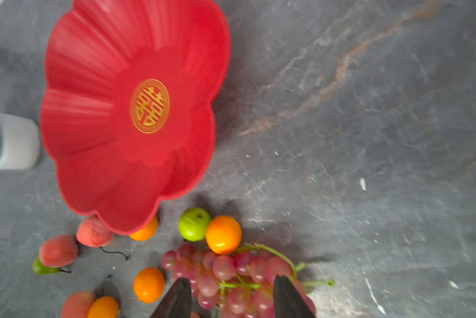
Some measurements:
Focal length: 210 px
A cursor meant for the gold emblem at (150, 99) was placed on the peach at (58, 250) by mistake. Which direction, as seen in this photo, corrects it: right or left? Right
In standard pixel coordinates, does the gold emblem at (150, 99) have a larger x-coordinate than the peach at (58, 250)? Yes
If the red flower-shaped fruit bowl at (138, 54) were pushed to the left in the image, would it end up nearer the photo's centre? No
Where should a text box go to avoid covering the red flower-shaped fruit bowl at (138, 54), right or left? Right
